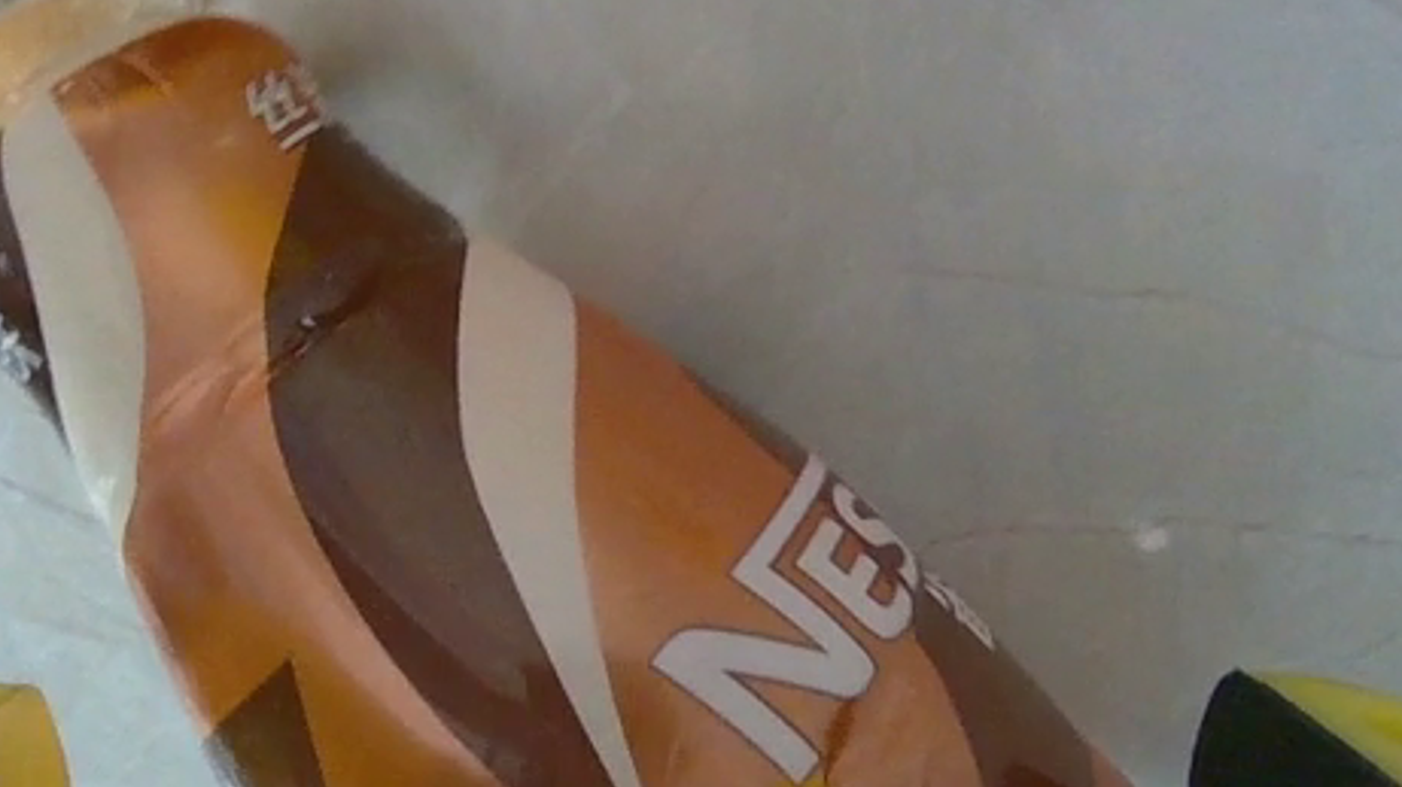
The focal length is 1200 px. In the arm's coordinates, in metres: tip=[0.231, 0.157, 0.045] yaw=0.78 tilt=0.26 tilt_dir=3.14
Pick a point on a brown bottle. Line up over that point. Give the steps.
Brown bottle: at (567, 597)
Spot straight below the gripper: (628, 743)
Offset right in the image ≈ -0.002 m
Offset up in the image ≈ 0.020 m
Image right, in the arm's axes = (cos(yaw), sin(yaw)) = (cos(0.78), sin(0.78)) = (0.711, 0.703)
Image up, in the arm's axes = (-sin(yaw), cos(yaw)) = (-0.703, 0.711)
Move = offset right × image right + offset up × image up = -0.002 × (0.711, 0.703) + 0.020 × (-0.703, 0.711) = (-0.015, 0.013) m
New position = tip + move = (0.231, 0.157) + (-0.015, 0.013) = (0.216, 0.170) m
Distance to move = √((-0.015)² + 0.013²) = 0.01985 m
Lined up before the move (within 0.02 m)? 0.01985 < 0.02, so yes
